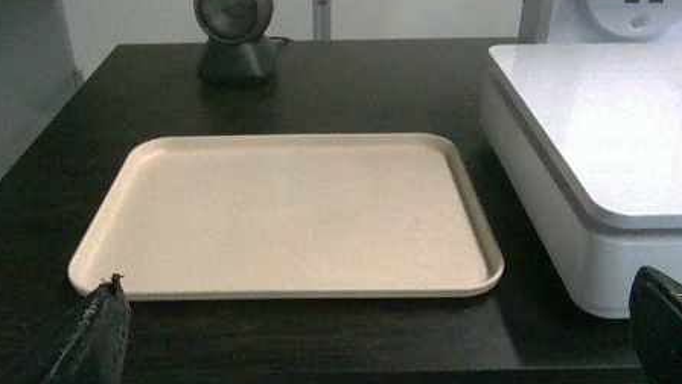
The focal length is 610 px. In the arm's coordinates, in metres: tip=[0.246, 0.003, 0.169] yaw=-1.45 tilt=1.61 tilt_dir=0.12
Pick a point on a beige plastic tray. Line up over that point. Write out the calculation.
Beige plastic tray: pixel (242, 215)
Where the gripper would land: below the picture
Error right in the picture ≈ -0.072 m
Error up in the picture ≈ 0.344 m
Picture right, in the arm's axes = (cos(yaw), sin(yaw)) = (cos(-1.45), sin(-1.45)) = (0.121, -0.993)
Picture up, in the arm's axes = (-sin(yaw), cos(yaw)) = (0.993, 0.121)
Move = error right × picture right + error up × picture up = -0.072 × (0.121, -0.993) + 0.344 × (0.993, 0.121) = (0.333, 0.113) m
New position = tip + move = (0.246, 0.003) + (0.333, 0.113) = (0.579, 0.116) m
Distance to move = √(0.333² + 0.113²) = 0.352 m
Lined up before the move (within 0.02 m)? 0.352 ≥ 0.02, so no
